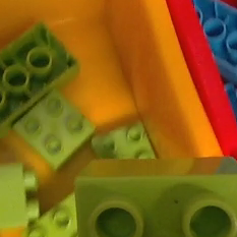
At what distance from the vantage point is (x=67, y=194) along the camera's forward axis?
0.23 m

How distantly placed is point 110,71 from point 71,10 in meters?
0.04

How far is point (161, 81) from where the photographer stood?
18.8cm

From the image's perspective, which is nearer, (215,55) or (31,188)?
(31,188)

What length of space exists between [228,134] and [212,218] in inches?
3.74

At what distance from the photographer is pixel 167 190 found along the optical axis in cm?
7.8

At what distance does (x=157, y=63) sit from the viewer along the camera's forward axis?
7.31 inches

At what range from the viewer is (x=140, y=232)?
0.08m

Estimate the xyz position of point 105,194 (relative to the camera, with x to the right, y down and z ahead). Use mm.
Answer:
(-3, 16, 81)

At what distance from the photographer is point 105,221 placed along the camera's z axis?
8.2cm

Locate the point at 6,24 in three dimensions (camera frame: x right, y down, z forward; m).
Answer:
(-0.060, -0.050, 0.229)

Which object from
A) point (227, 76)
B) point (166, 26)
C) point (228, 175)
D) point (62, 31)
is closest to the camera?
point (228, 175)

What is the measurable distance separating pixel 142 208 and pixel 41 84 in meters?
0.16

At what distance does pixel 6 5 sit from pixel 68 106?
0.192ft

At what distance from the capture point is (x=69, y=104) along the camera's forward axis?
8.70 inches

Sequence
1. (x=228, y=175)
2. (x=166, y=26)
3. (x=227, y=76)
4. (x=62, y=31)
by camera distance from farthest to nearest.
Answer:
(x=62, y=31)
(x=227, y=76)
(x=166, y=26)
(x=228, y=175)

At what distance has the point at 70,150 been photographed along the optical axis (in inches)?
8.48

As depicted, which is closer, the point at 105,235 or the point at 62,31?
the point at 105,235

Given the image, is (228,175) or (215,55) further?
(215,55)

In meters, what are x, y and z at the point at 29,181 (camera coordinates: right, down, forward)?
(-0.044, 0.032, 0.201)

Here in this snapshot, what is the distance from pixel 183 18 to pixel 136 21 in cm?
2.7

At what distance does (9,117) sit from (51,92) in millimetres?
26

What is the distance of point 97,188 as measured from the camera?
81 millimetres
